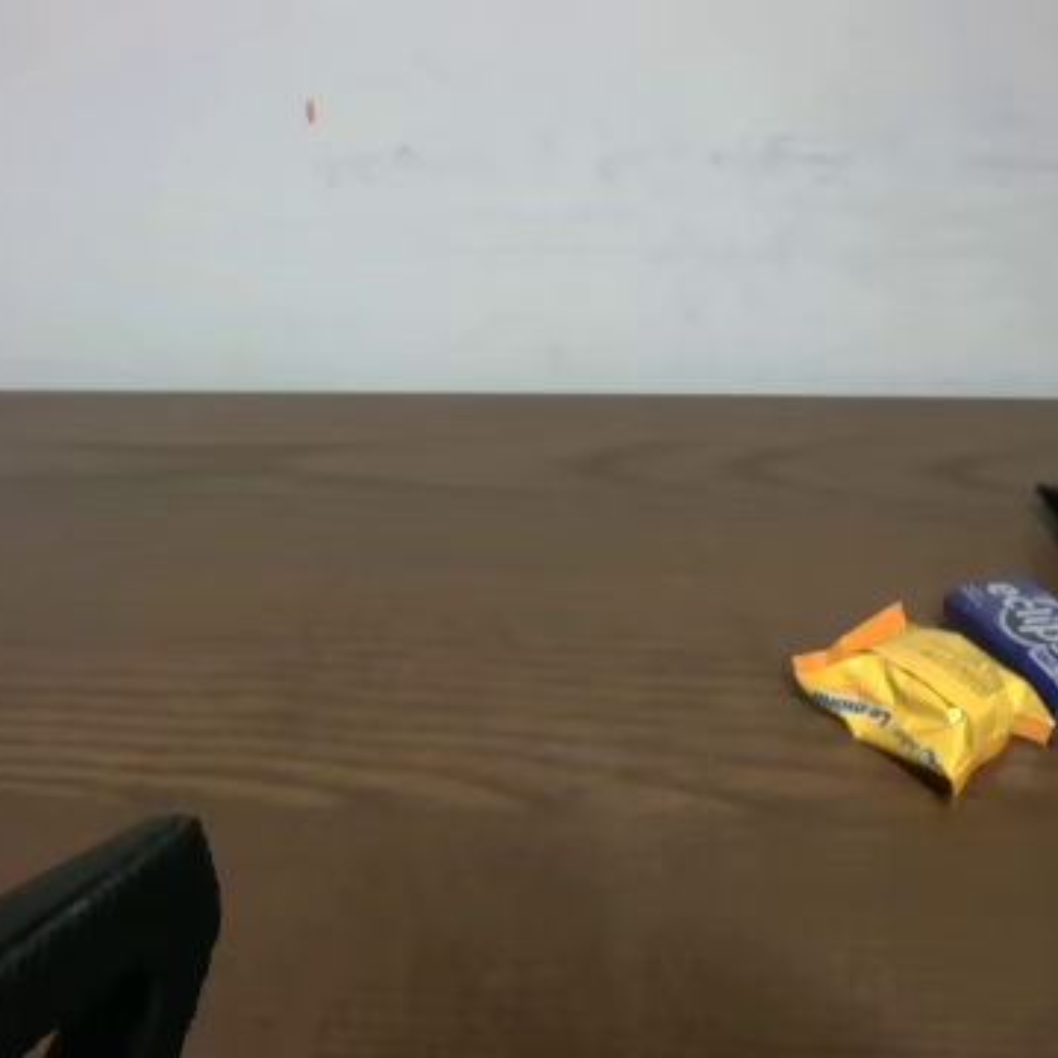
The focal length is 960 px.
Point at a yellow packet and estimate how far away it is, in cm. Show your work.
Pixel: (915, 689)
Endpoints: (885, 748), (964, 639)
Apparent size = √((964 − 885)² + (748 − 639)²) = 135 px
Real size ≈ 5.0 cm
Depth = focal length × real size ÷ apparent size = 960 × 5.0 ÷ 135 = 35.6 cm
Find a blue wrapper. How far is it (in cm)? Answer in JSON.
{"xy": [1012, 618], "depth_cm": 36.7}
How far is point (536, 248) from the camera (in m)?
0.57
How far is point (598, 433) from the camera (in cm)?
56.5
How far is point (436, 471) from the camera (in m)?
0.52
